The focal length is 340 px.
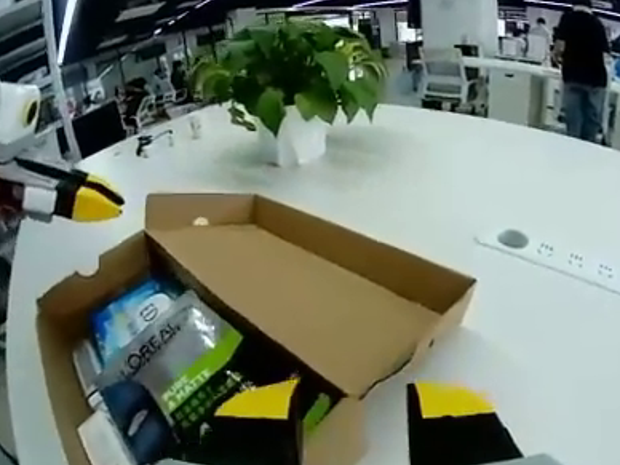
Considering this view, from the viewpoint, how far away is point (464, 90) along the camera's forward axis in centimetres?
268.3

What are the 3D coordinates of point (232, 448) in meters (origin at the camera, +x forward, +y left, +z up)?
(0.071, 0.021, -0.054)

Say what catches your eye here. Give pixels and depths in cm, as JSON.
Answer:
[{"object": "brown cardboard shoe box", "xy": [258, 325], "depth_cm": 19.9}]

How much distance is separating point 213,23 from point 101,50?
2319 millimetres

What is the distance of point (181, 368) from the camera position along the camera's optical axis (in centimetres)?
20.5

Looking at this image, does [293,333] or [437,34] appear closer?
[293,333]

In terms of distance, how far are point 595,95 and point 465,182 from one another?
91.52 inches

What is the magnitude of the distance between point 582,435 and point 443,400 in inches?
7.71

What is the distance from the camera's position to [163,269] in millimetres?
332

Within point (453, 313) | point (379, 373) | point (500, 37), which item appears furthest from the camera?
point (500, 37)

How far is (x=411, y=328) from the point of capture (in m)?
0.24

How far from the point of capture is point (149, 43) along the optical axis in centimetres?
530.1

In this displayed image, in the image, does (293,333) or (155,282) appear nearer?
(293,333)

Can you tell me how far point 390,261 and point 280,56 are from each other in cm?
40.5

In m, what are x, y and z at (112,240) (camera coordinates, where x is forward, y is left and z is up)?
(0.534, 0.358, -0.013)

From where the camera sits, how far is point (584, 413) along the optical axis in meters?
0.16

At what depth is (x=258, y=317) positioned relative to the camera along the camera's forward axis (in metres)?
0.21

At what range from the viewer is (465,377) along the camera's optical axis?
228 mm
